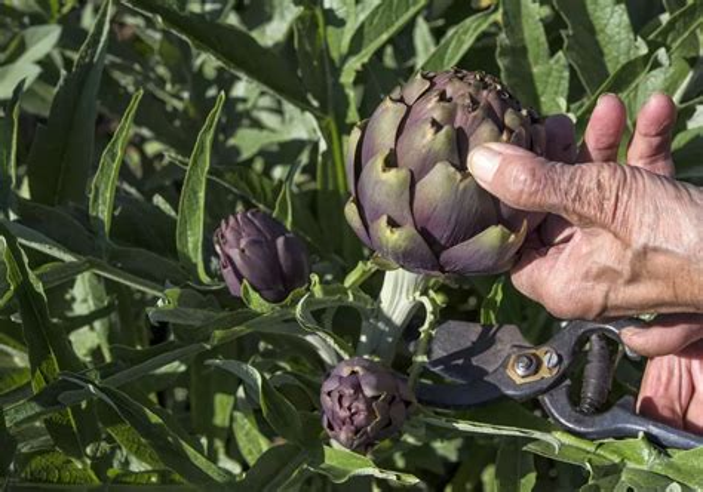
Prompt: Guess how far the surface at [549, 65] is from the lens.
Response: ~892 millimetres

Prompt: What's the straight distance from the shear spring located at [596, 375] over to the artichoke located at [436, 175]?
Response: ~142 millimetres

Prompt: Give me the depth of the shear spring located at [596, 375].
Response: ~776 millimetres

Prompt: The surface at [288, 150] from the green leaf located at [196, 197], distance?
Response: ~226 millimetres

Prompt: does the camera sit more than 2000 millimetres from the surface at [279, 80]
Response: nope

Prompt: I need to know: is the green leaf located at [196, 197] over 1800 millimetres from the camera?
Response: nope

Prompt: Depth to the artichoke located at [436, 175], please.
Response: ~691 millimetres

Prompt: For the surface at [288, 150] and the surface at [197, 174], which is farther from the camera?
Response: the surface at [288, 150]

